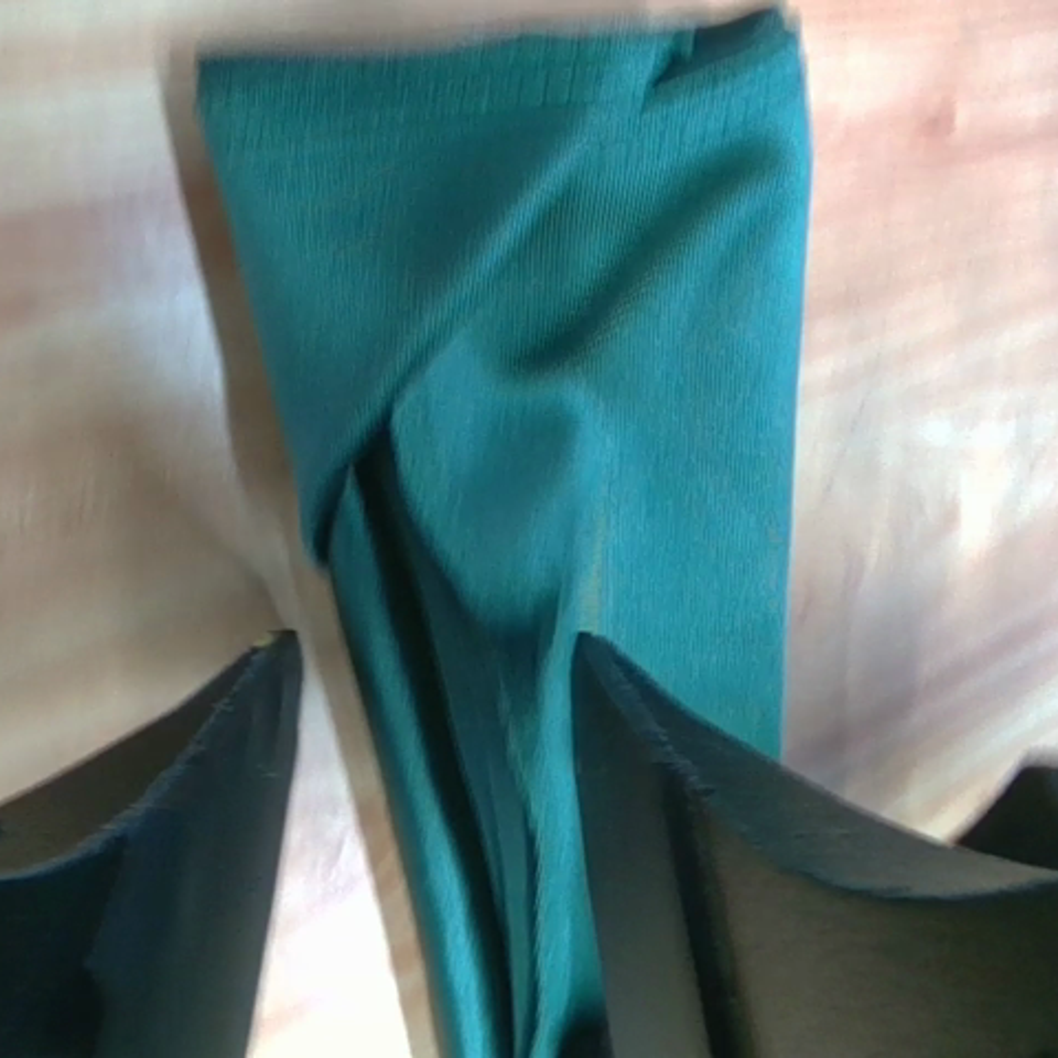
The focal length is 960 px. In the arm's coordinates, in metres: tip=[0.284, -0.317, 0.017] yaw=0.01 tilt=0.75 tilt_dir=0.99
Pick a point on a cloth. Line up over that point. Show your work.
Cloth: pixel (519, 203)
Spot straight below the gripper: (407, 635)
Offset right in the picture: about 0.018 m
Offset up in the picture: about 0.068 m
Picture right, in the arm's axes = (cos(yaw), sin(yaw)) = (cos(0.01), sin(0.01)) = (1.000, 0.010)
Picture up, in the arm's axes = (-sin(yaw), cos(yaw)) = (-0.010, 1.000)
Move = offset right * picture right + offset up * picture up = 0.018 * (1.000, 0.010) + 0.068 * (-0.010, 1.000) = (0.017, 0.068) m
Goal = tip + move = (0.284, -0.317) + (0.017, 0.068) = (0.301, -0.249) m
Length of the move = sqrt(0.017^2 + 0.068^2) = 0.070 m
Lined up already (within 0.02 m)? 0.070 >= 0.02, so no
